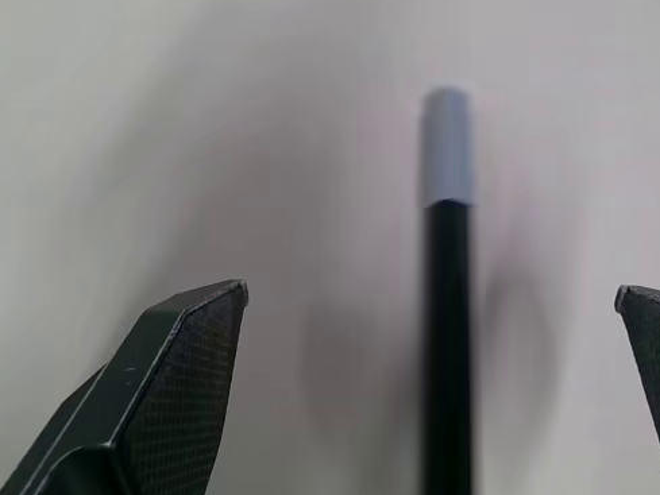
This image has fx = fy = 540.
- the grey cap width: 1.5 cm
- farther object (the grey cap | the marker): The grey cap
